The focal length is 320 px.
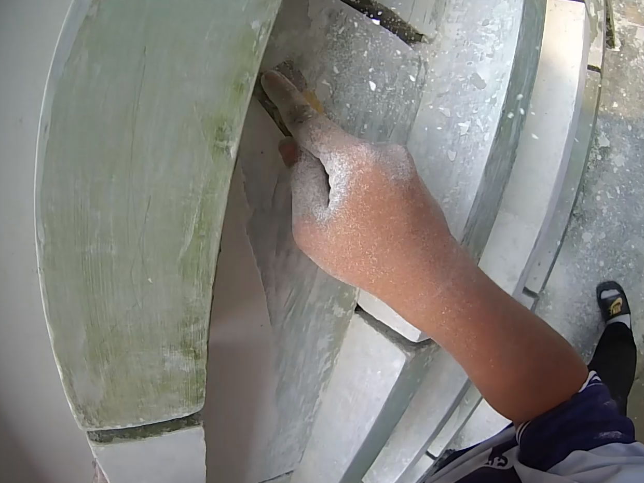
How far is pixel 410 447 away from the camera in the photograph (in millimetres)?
570

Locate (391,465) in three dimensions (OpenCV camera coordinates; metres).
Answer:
(0.160, 0.524, 0.602)

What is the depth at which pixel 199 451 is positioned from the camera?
0.165 m

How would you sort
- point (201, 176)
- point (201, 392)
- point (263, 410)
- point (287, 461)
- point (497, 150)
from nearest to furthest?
point (201, 176), point (201, 392), point (497, 150), point (263, 410), point (287, 461)

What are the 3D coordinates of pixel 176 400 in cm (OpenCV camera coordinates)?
(-7.7, 8.1, 13.9)

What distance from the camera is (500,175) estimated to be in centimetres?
26.4

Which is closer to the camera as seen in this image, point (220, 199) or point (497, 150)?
point (220, 199)

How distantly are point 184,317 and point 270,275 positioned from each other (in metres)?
0.131

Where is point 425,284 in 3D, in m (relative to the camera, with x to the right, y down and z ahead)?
(0.057, 0.024, 0.169)

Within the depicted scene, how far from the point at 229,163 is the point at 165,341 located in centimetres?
8.1

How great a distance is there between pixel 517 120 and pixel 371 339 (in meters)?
0.272

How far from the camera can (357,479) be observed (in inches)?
15.94

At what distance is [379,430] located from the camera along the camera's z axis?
33.4 centimetres

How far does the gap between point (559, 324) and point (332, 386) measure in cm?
107.2

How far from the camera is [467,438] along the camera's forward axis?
3.846 feet

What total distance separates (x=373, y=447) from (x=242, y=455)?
17.1cm

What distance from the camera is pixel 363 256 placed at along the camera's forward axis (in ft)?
0.548

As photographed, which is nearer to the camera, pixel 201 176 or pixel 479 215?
pixel 201 176

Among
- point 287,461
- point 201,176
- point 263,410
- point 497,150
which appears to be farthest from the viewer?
point 287,461

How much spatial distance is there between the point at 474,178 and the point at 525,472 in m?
0.251

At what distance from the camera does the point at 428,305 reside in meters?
0.173

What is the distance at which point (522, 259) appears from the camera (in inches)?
17.24
